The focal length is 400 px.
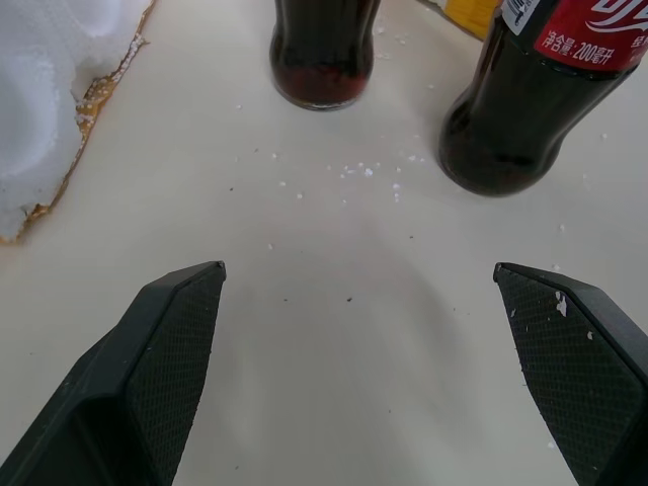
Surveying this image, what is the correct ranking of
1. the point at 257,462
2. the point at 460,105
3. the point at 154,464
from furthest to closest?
the point at 460,105 → the point at 257,462 → the point at 154,464

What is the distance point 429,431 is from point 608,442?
0.303 feet

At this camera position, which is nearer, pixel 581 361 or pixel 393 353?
pixel 581 361

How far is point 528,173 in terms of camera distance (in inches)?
7.21

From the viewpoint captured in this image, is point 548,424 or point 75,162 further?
point 75,162

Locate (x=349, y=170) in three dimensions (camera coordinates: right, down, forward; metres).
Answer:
(0.013, -0.038, 0.204)

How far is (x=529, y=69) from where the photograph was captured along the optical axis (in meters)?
0.141

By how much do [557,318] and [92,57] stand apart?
0.236m

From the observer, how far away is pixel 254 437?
13.8 cm

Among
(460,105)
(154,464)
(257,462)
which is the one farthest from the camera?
(460,105)

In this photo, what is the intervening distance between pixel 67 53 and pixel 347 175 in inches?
5.73

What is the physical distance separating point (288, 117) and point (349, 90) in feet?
0.119

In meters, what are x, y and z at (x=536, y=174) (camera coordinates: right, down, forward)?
(0.099, -0.033, 0.185)

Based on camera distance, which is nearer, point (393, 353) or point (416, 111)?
point (393, 353)

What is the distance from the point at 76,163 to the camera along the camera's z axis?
196 mm

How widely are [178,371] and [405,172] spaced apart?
0.162m

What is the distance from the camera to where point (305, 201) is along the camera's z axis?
192mm

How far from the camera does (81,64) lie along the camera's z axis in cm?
19.8

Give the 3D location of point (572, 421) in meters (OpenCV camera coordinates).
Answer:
(0.046, 0.032, 0.072)

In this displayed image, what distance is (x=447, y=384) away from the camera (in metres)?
0.156

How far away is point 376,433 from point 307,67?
17.1 cm

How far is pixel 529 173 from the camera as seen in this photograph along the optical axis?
0.183 m

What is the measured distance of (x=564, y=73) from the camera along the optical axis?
13.4 centimetres
